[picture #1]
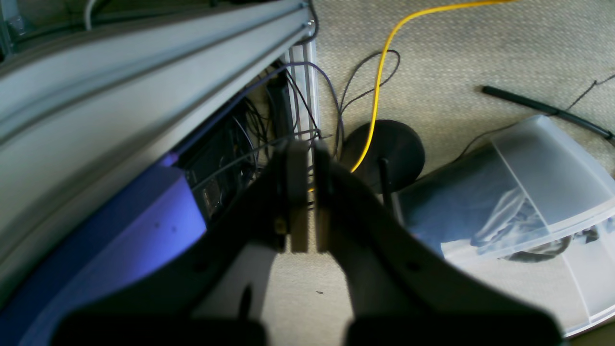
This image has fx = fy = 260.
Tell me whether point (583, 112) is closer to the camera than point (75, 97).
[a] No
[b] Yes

[a] No

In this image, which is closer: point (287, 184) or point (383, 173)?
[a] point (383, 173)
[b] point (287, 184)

[b] point (287, 184)

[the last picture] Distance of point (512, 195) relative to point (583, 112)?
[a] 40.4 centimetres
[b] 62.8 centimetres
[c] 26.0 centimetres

[c] 26.0 centimetres

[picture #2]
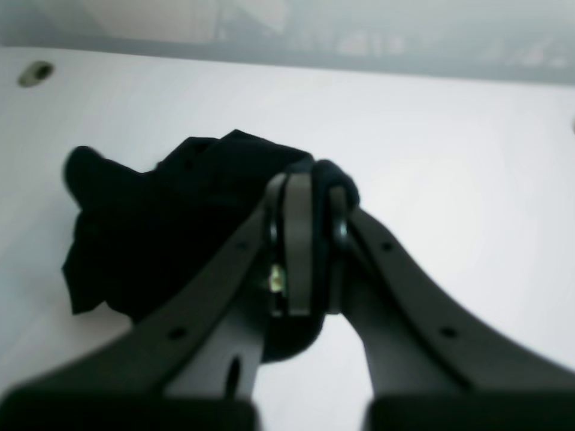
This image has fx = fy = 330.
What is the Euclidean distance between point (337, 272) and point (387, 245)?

1.9 centimetres

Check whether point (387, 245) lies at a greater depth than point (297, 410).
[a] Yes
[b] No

[b] No

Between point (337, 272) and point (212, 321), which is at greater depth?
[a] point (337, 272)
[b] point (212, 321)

[a] point (337, 272)

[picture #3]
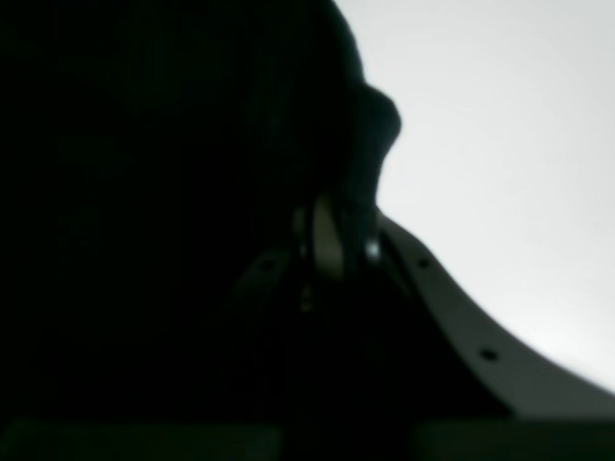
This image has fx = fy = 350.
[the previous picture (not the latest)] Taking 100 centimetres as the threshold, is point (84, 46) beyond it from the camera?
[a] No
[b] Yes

[a] No

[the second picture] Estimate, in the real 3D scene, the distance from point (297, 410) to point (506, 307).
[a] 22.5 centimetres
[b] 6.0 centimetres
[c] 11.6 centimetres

[a] 22.5 centimetres

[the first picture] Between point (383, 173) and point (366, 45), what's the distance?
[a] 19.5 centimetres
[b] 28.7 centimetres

[b] 28.7 centimetres

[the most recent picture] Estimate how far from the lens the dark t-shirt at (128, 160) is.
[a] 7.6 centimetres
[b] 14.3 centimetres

[b] 14.3 centimetres

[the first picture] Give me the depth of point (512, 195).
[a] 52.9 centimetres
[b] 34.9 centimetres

[a] 52.9 centimetres

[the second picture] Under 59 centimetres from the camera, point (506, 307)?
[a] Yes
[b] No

[a] Yes

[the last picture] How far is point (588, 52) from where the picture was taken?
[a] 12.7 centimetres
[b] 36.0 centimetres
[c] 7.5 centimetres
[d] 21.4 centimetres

[a] 12.7 centimetres

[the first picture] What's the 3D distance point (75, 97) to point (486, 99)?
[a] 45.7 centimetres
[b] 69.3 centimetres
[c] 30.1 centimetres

[b] 69.3 centimetres

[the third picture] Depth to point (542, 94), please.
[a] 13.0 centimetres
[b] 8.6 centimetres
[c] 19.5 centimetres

[a] 13.0 centimetres

